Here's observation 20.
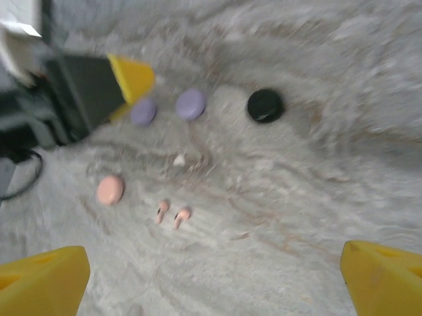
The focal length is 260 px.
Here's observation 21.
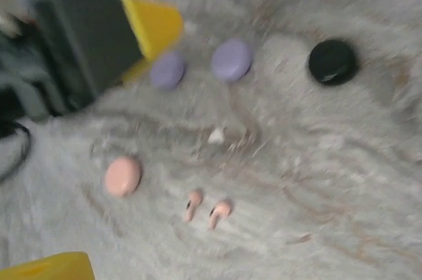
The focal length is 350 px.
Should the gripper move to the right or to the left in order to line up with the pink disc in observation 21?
left
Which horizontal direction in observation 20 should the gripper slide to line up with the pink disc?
left
